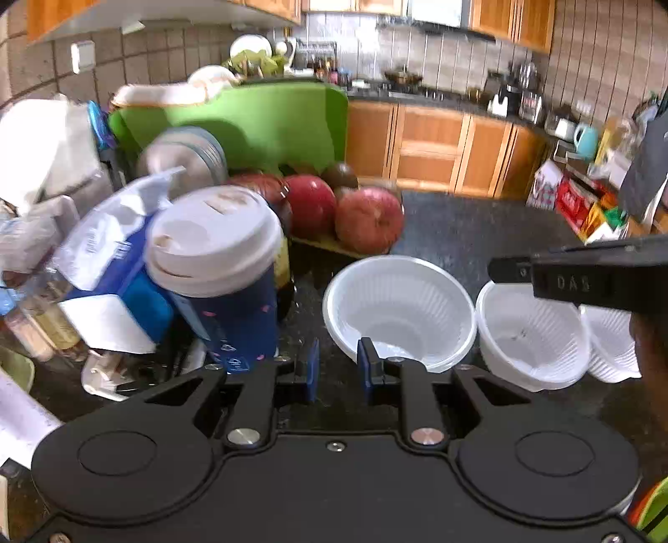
- What's the camera depth reading for the surface at (302, 6)? Answer in a sentence.
- The camera is separated from the surface at (302, 6) by 70.8 inches.
- 46 inches: is the surface at (386, 80) farther than that from the camera? Yes or no?
- yes
- Checking: how far is the white lid from my camera right now? Answer in a sentence.
- In camera coordinates, the white lid has a depth of 6.3 inches.
